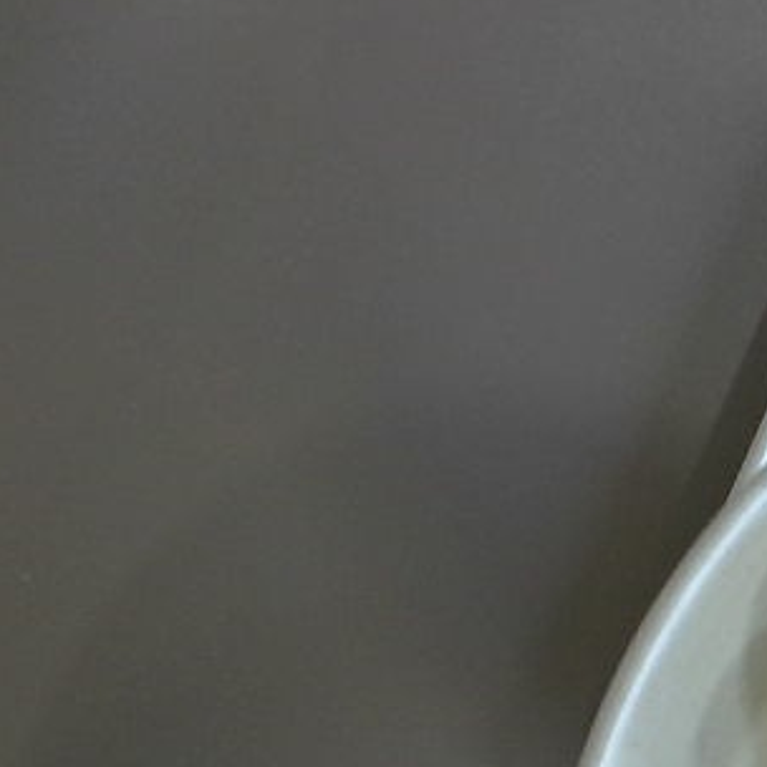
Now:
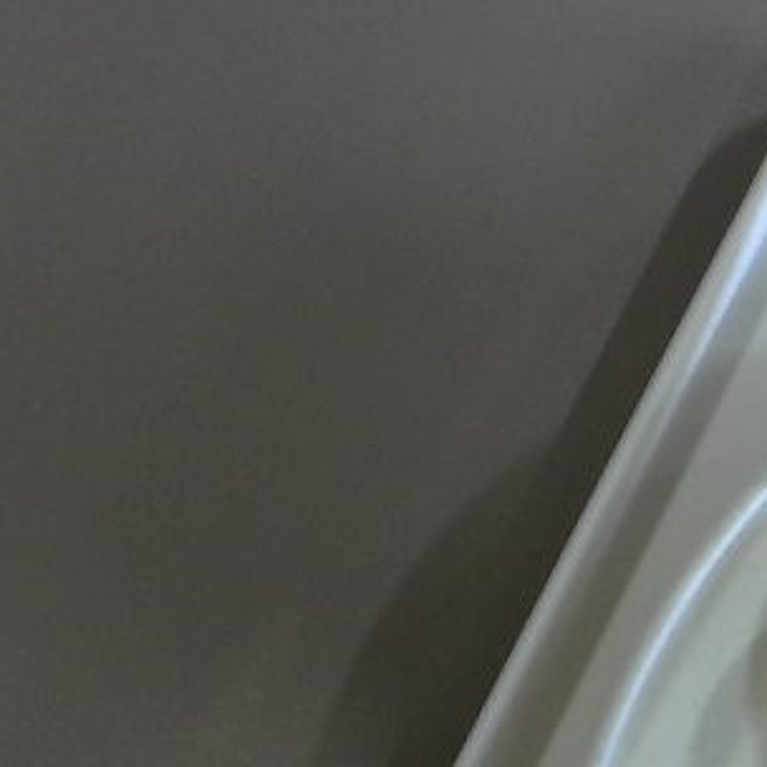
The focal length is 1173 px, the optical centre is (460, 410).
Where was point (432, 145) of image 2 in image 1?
[640, 199]
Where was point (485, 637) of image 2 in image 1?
hidden
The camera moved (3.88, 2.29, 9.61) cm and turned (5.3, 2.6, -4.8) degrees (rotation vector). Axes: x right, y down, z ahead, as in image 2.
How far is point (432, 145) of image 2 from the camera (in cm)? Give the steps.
Match in image 1: (640, 199)
Lens distortion: small
With the camera's turn undone = (640, 199) rotated by (-5.3, -2.6, 4.8) degrees = (596, 324)
Shift in y = 324 - 145 = 179 px
Pixels from centre = 324 - 410 = -86 px
Depth = (focal length * move down - pixels from centre * move ahead) / shift = (1173 * 2.29 - (-86) * 9.61) / 179 = (2686.17 - (-826.46)) / 179 = 3512.63 / 179 = 19.6 cm
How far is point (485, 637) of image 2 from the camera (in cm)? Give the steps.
Match in image 1: hidden, so can't triangulate
Depth by eye ~ 19.0 cm
